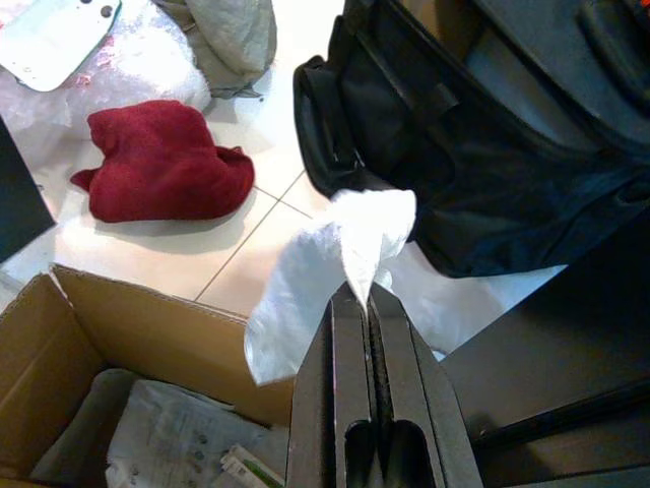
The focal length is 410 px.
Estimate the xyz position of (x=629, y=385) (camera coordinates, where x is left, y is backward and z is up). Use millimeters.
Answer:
(-165, -224, -80)

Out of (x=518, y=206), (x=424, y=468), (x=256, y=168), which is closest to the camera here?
(x=424, y=468)

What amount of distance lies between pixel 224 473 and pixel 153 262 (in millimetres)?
451

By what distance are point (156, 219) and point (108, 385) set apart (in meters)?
0.400

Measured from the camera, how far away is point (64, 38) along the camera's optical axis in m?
0.851

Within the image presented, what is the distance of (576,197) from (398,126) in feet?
0.640

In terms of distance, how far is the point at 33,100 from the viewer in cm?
80.2

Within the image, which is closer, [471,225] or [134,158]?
[471,225]

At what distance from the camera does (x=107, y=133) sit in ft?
2.773

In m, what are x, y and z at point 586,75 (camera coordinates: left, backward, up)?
(-0.229, -0.361, 0.142)

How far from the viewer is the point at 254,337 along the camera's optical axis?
0.147 metres

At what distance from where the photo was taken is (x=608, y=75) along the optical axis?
0.376m

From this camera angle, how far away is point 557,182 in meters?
0.378

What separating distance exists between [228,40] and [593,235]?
897mm

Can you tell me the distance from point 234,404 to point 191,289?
0.315 meters

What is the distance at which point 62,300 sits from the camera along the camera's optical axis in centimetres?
43.5

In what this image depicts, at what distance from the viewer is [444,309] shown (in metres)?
0.591

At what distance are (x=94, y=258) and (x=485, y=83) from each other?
769 millimetres

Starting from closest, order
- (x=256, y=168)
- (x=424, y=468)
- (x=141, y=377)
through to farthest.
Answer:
(x=424, y=468)
(x=141, y=377)
(x=256, y=168)

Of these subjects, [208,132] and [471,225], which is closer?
[471,225]

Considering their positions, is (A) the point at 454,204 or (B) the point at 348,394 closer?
(B) the point at 348,394

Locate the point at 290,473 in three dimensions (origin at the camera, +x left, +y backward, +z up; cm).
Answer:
(0.5, -6.2, -3.5)

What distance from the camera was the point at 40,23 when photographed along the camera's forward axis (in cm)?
85.5
